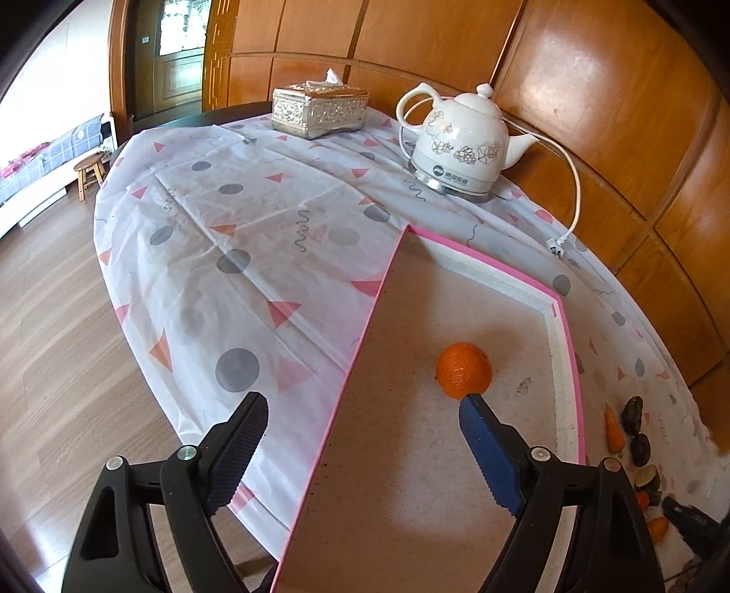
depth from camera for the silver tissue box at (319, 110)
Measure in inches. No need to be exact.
about 16 in

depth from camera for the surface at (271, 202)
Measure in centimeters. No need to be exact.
about 29 cm

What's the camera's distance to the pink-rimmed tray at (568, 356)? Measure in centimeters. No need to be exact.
about 21 cm

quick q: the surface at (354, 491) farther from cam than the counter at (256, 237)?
no

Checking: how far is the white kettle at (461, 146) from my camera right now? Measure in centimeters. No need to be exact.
about 34 cm

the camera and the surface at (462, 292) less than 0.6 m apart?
yes

